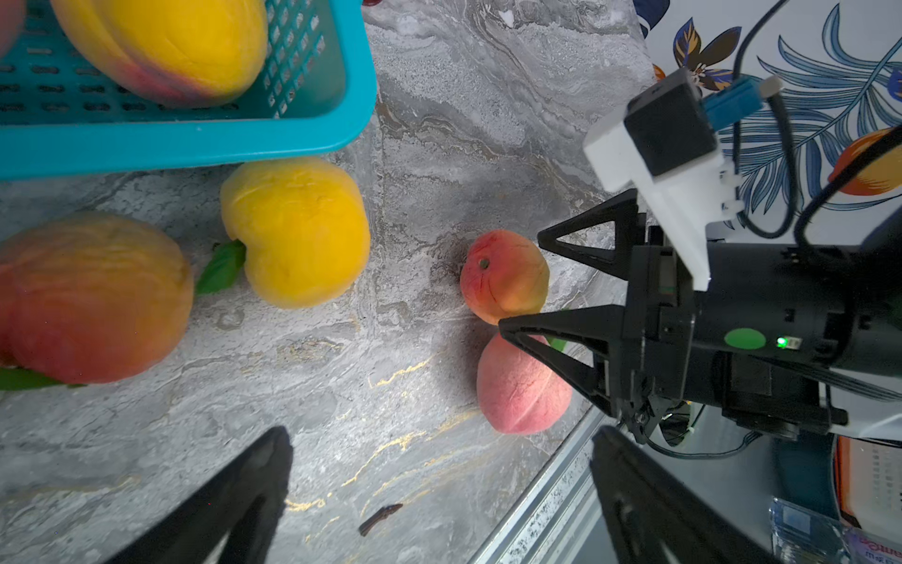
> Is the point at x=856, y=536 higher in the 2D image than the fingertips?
no
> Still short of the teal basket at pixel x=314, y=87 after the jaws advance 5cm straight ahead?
yes
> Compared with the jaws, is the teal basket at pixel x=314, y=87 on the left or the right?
left
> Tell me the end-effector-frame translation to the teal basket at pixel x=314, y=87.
left 6.3cm, up 9.2cm and forward 11.2cm
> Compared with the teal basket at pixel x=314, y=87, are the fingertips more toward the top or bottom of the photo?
bottom
